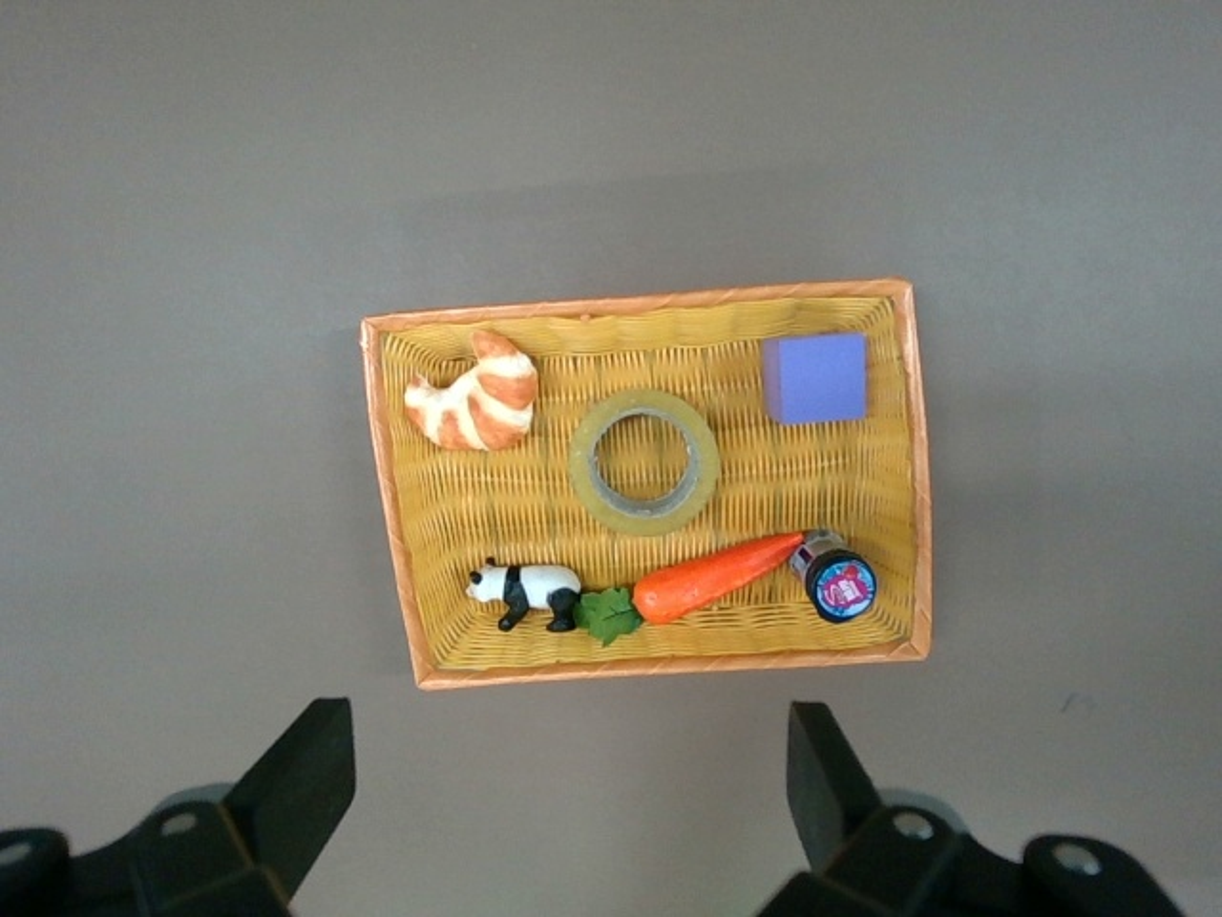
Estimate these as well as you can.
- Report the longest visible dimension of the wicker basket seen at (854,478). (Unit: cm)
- 40.0 cm
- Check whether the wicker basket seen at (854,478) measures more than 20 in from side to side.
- No
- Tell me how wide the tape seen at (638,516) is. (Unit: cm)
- 11.1 cm
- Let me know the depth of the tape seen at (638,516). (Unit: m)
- 0.564 m
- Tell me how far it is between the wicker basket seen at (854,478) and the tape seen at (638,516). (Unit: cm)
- 17.9 cm
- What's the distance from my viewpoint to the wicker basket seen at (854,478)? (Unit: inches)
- 23.4 in
